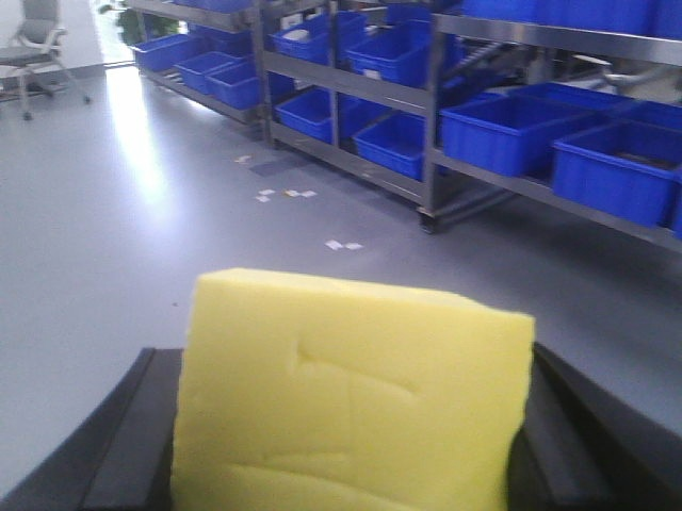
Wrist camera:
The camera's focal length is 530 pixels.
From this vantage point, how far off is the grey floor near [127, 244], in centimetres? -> about 224.1 cm
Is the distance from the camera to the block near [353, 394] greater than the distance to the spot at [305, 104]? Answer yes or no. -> no
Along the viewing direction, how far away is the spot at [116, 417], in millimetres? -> about 89 mm
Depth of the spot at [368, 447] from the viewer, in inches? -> about 3.3 in
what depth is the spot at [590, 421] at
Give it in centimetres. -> about 8.6 cm
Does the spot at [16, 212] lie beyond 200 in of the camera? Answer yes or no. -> no
